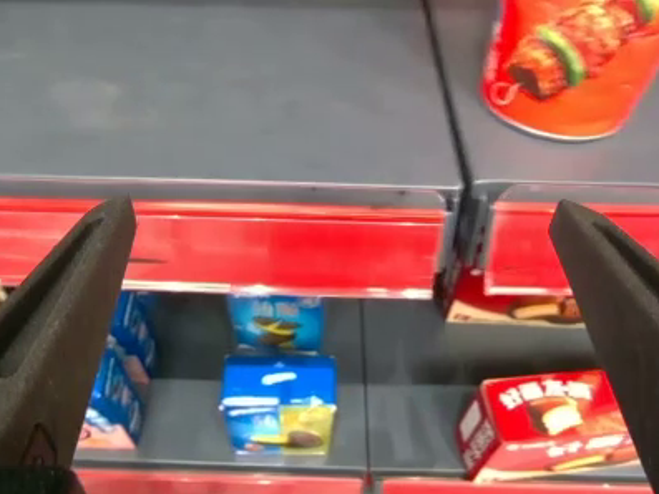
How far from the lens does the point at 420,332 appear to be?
596 mm

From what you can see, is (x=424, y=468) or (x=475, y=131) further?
(x=424, y=468)

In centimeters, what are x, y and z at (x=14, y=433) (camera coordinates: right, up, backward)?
(-4.1, -2.4, -7.0)

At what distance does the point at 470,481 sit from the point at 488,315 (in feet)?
0.570

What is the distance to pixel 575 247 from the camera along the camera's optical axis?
11.5 cm

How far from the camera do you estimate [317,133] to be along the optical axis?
9.07 inches

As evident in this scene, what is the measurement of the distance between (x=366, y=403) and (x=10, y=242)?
40.7 cm

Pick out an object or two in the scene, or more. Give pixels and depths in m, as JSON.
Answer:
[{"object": "red can", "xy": [601, 33], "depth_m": 0.194}]

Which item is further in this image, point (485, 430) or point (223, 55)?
point (485, 430)

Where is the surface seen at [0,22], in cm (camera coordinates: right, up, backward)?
(-17.3, 11.9, -27.4)

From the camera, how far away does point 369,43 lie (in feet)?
0.888

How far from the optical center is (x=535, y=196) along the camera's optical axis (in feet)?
0.718

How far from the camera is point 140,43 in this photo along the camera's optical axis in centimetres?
26.5

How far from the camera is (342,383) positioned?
0.561 m

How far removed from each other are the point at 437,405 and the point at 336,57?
397 millimetres

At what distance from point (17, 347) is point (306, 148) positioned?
0.520 feet

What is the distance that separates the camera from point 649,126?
0.790ft

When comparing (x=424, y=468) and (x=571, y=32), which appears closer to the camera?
(x=571, y=32)
